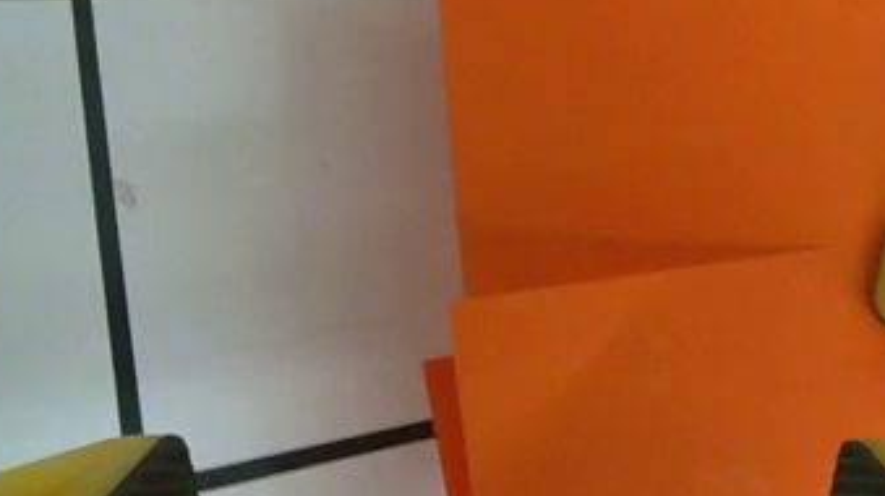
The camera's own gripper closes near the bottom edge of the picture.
Input: Checking alignment with the orange sheet @ (x=750, y=19): does the arm go left or right?
Output: right
Input: If the end effector travels 20 centimetres straight along where it's pointed, does it stop short of the orange sheet @ (x=750, y=19)? Reply YES or NO.
Output: NO
Input: Estimate the vertical offset, in the gripper's frame, from the end-effector axis to the orange sheet @ (x=750, y=19).
Output: 1.4 centimetres up
